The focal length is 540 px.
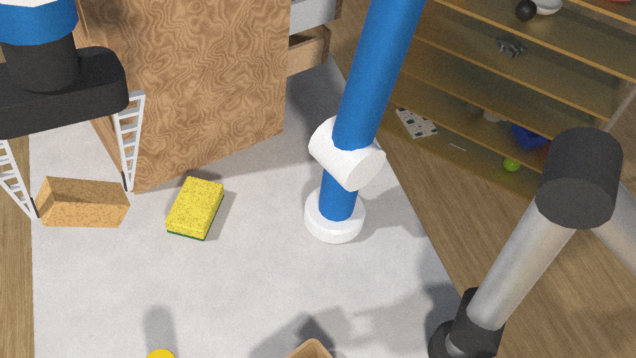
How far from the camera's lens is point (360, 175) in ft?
2.427

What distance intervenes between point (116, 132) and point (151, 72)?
0.300 metres

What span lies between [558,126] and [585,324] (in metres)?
0.686

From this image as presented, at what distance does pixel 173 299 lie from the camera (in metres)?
0.776

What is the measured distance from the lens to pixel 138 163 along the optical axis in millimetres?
834

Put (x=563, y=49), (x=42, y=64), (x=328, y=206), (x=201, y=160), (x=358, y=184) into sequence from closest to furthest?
1. (x=42, y=64)
2. (x=358, y=184)
3. (x=328, y=206)
4. (x=201, y=160)
5. (x=563, y=49)

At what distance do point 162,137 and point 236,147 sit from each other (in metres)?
0.156

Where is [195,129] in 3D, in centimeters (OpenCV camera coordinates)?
(-19.4, -7.8, 85.6)

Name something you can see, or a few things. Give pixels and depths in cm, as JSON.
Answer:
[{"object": "box", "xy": [81, 203], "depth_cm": 46.7}, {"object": "sponge", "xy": [194, 208], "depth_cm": 84.0}]

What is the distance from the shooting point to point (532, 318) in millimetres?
1826

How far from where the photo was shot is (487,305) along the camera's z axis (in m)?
0.608

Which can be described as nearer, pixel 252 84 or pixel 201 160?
pixel 252 84

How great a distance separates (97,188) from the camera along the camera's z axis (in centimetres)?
49.3

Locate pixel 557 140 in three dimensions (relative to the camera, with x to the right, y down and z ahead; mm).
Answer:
(206, -33, 466)

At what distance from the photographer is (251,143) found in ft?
3.171

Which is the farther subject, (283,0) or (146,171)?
(146,171)

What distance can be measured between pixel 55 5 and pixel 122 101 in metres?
0.090

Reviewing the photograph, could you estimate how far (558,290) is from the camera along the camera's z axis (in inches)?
74.98
